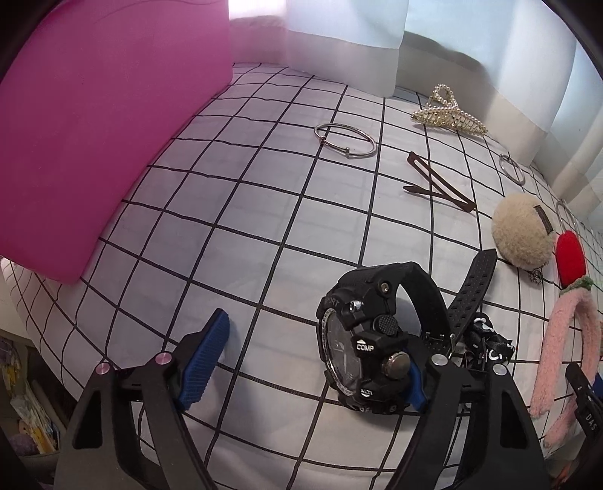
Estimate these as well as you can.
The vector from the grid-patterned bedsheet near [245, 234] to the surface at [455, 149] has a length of 22.1 centimetres.
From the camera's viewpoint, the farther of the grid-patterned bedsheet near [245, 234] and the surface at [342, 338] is the grid-patterned bedsheet near [245, 234].
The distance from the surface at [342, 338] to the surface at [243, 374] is 6.0 centimetres.
